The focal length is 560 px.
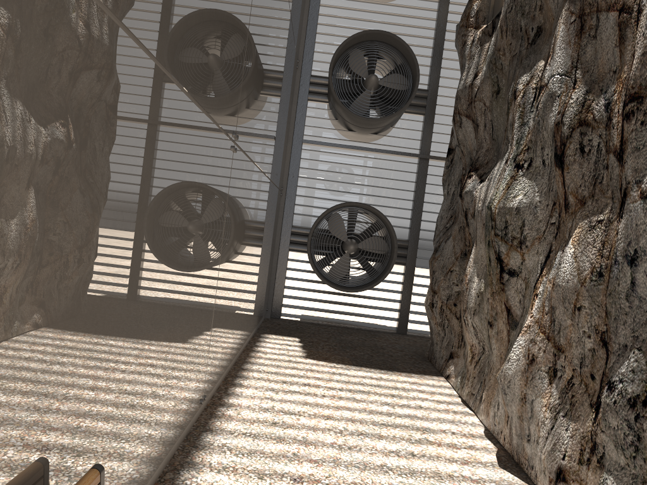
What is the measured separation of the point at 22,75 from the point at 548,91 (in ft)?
15.4

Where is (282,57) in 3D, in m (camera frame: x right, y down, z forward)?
(-0.60, -2.67, 8.06)

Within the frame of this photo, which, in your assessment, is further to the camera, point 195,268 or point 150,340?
point 195,268

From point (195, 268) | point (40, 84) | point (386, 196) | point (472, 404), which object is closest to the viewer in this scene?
point (40, 84)

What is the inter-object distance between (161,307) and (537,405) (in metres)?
3.12

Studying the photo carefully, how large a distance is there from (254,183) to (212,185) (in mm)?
2513

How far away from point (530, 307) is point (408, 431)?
1681mm

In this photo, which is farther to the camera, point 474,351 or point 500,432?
point 474,351

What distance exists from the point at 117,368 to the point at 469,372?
518 cm

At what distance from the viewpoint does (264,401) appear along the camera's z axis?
585cm

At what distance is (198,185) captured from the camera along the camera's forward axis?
3.85 m

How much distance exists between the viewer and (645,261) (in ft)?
11.2

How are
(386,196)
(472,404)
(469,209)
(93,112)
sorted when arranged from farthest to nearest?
(386,196)
(469,209)
(472,404)
(93,112)

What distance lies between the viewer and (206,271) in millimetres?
4495

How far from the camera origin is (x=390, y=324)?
11.4 meters

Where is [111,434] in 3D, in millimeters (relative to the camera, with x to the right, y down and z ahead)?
(-1016, 919, 2685)

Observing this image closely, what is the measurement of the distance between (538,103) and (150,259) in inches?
161

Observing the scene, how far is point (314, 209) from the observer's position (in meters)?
11.4

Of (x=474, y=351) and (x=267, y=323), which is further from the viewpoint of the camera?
(x=267, y=323)

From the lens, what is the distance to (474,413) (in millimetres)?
6354

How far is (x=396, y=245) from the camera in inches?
389

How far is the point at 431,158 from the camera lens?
1107cm

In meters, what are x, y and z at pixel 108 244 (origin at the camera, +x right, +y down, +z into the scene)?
(-0.90, 0.01, 2.35)
